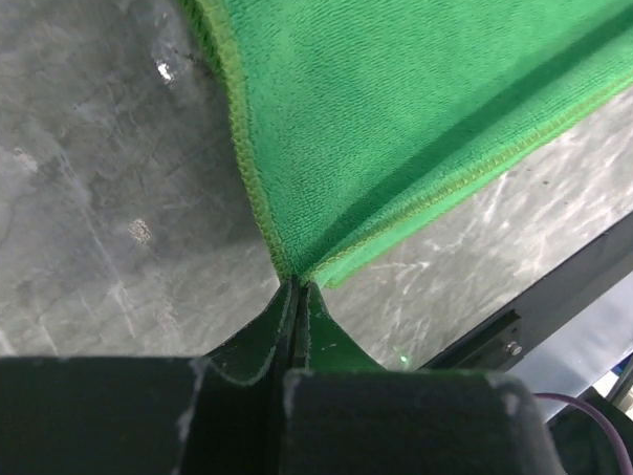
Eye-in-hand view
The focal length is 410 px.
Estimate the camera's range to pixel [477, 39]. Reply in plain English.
The z-distance from the camera to pixel [477, 39] is 162 mm.
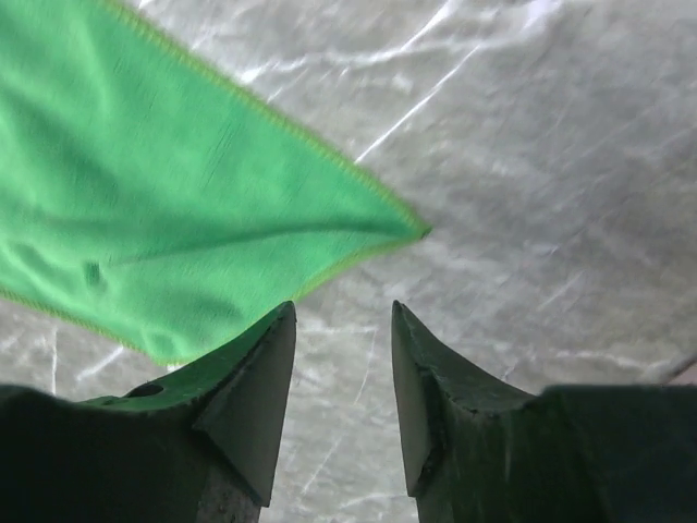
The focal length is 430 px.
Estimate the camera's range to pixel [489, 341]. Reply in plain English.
The z-distance from the camera to pixel [489, 341] is 246 mm.
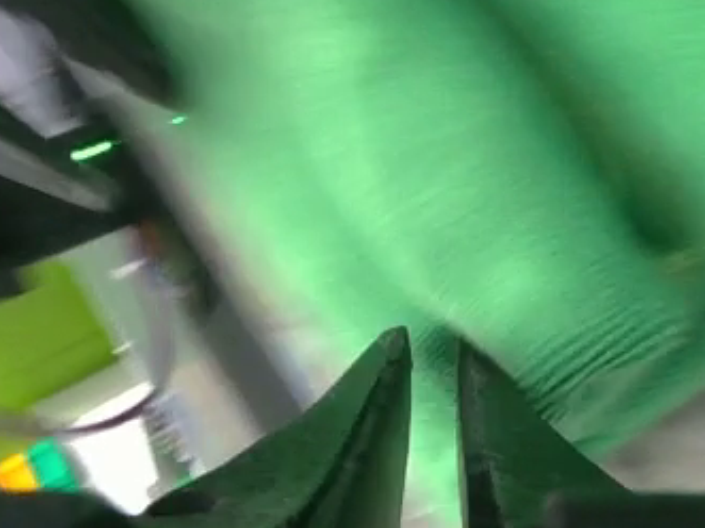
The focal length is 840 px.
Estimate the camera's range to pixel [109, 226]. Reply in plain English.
The z-distance from the camera to pixel [109, 226] is 490 mm.
